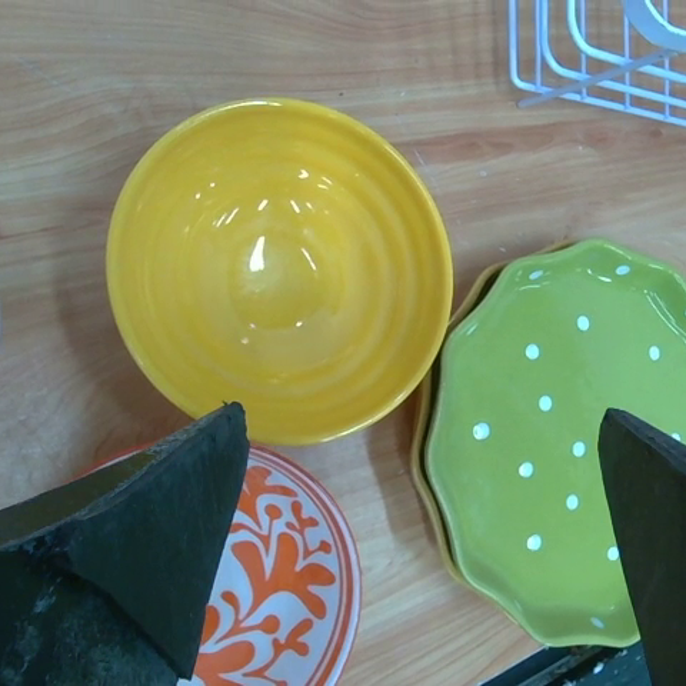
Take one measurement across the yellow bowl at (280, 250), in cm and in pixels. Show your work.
Physical span ≈ 12.4 cm
Edges: (118, 204), (442, 335)
Apparent span = sqrt((442 - 118)^2 + (335 - 204)^2) = 349 px
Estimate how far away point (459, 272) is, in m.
0.31
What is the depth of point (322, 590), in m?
0.23
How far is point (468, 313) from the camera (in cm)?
28.2
